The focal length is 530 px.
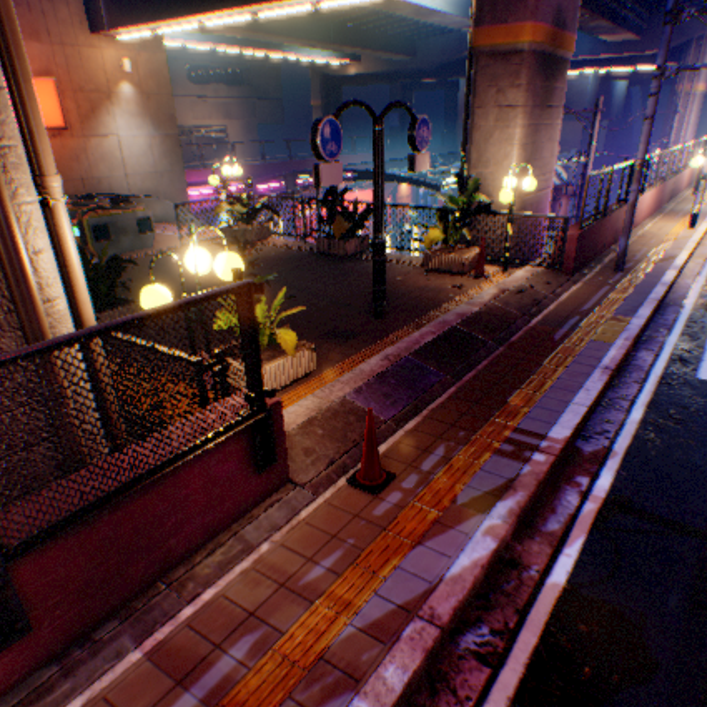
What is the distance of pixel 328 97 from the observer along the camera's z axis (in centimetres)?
5304

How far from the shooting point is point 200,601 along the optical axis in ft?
13.3

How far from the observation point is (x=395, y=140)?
213ft

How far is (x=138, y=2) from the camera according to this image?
1940 centimetres

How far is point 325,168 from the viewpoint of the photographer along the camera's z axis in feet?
25.2

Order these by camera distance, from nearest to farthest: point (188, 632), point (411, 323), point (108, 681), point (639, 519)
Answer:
point (108, 681) < point (188, 632) < point (639, 519) < point (411, 323)

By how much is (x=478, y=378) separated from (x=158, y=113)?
72.0 feet

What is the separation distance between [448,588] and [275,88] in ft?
219

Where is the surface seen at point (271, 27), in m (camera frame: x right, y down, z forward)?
(-4.67, -18.59, 32.90)

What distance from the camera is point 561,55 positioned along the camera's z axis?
13499 mm

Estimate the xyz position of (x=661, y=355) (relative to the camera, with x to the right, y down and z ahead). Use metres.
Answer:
(5.17, 0.07, 8.88)

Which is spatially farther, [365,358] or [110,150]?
[110,150]

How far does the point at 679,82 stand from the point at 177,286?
38529 mm

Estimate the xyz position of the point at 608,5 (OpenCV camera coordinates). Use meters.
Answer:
(12.81, -17.24, 28.36)

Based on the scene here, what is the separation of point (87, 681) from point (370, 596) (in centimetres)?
205

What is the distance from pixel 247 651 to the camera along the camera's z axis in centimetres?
362

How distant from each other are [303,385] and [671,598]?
4.75m

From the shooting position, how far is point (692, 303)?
11.4 m

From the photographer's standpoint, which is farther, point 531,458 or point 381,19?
point 381,19

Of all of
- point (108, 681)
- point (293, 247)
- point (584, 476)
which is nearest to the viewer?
point (108, 681)

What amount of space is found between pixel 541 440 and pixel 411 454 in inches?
61.7

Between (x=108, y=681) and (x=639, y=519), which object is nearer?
(x=108, y=681)

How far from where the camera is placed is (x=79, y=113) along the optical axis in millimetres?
21427
